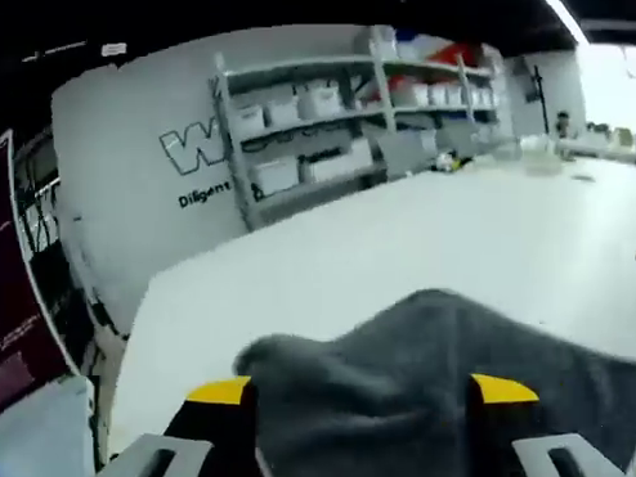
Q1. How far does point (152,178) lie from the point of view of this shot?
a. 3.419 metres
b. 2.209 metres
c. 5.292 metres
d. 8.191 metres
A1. b

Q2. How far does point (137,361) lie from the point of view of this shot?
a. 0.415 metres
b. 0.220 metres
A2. a

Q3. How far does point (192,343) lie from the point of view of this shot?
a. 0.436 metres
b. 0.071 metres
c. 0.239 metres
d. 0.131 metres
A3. a

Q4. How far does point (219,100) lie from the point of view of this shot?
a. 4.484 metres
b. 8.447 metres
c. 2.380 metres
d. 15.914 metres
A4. c

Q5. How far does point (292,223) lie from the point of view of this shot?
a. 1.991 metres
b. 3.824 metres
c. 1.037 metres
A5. c

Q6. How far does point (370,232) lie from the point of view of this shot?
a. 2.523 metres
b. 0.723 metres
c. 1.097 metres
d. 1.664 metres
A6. b

